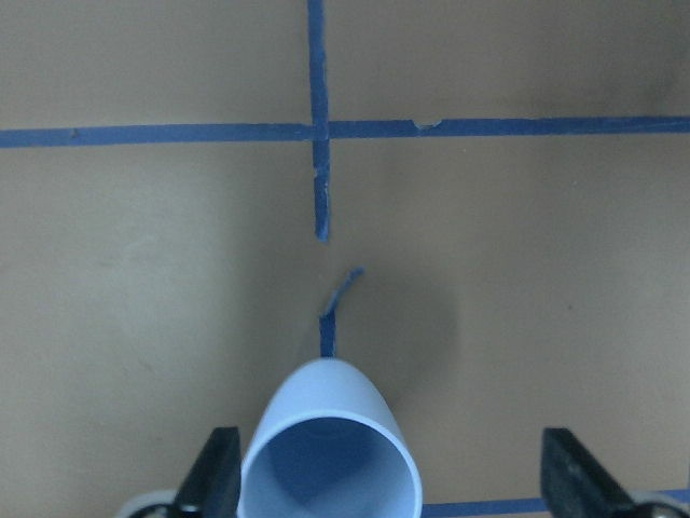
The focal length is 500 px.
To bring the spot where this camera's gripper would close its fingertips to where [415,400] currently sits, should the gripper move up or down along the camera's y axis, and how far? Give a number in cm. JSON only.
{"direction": "down", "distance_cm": 4.2}

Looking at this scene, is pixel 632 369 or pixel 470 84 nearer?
pixel 470 84

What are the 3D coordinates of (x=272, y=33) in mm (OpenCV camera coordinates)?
(-50, -144, 319)

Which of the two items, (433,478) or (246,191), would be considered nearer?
(246,191)

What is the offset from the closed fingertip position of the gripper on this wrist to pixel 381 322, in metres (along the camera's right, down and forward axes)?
(0.010, -0.014, 0.183)

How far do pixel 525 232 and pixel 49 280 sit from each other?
0.32 metres

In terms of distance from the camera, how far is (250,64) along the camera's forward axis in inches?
12.64

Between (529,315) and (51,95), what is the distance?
349 millimetres

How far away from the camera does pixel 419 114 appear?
0.33 metres

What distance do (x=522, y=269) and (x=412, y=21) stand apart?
0.18 metres

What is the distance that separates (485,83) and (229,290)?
21.9 cm

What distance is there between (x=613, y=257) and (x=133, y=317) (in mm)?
332

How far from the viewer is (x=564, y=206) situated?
0.34 m

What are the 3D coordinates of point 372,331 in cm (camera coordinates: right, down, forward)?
(1.6, 5.1, 34.4)

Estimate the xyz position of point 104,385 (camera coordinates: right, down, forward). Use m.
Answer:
(-0.169, 0.088, 0.342)

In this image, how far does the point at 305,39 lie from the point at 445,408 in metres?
0.27

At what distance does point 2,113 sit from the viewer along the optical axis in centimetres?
31.9

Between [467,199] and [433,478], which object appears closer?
[467,199]

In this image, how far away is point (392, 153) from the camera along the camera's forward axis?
0.33 metres

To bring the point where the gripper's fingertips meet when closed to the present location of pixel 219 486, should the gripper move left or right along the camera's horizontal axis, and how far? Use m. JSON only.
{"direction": "left", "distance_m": 0.044}

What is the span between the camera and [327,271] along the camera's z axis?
339 millimetres

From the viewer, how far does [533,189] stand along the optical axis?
33.8cm

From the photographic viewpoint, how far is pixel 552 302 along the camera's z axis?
1.137ft

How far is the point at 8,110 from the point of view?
1.045 ft

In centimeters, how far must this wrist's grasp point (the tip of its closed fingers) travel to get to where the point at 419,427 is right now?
20.8
